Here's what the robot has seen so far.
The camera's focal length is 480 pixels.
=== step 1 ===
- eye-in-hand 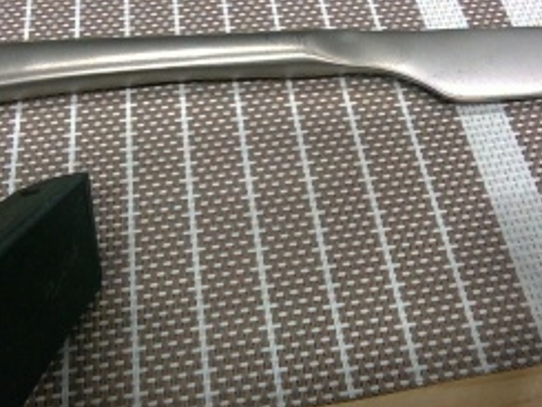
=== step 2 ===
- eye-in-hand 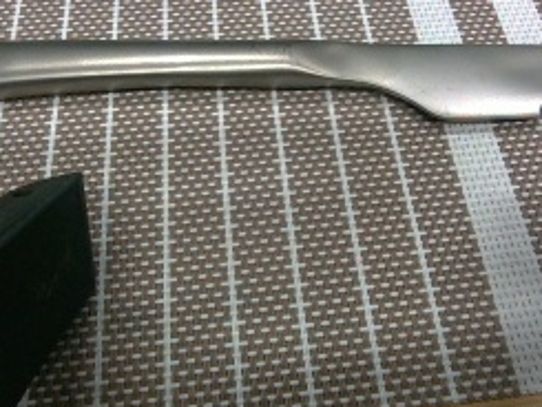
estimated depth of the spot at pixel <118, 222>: 10.3 centimetres
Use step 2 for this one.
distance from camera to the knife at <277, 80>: 11.3 centimetres
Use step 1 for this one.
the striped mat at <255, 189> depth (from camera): 10.6 centimetres
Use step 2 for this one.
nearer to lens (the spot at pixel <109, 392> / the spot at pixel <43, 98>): the spot at pixel <109, 392>
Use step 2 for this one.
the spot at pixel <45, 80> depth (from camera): 11.2 centimetres
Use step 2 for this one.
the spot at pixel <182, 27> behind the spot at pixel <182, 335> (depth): 2.9 centimetres
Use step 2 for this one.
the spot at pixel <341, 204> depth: 10.4 centimetres
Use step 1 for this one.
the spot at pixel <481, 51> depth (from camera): 11.4 centimetres
